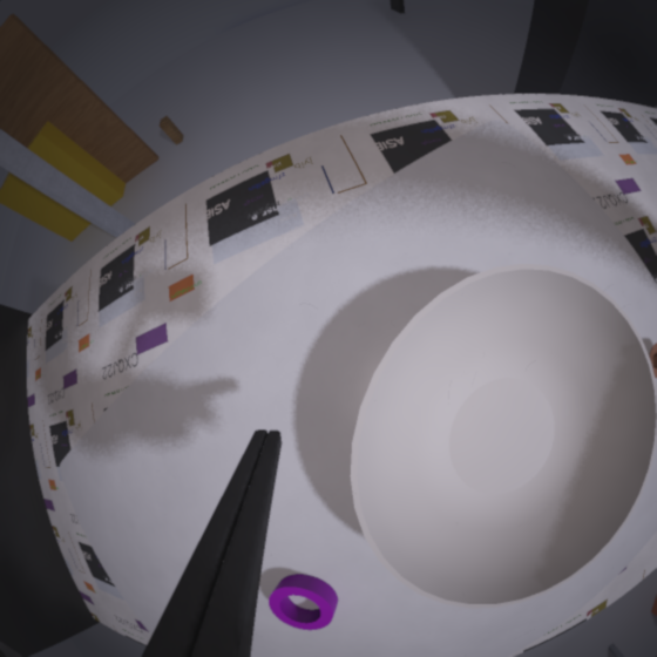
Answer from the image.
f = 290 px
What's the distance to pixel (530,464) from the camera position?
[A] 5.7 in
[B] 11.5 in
A
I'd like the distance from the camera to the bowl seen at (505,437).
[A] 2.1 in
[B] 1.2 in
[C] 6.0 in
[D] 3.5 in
C
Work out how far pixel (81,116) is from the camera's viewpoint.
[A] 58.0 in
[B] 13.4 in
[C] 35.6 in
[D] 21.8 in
C
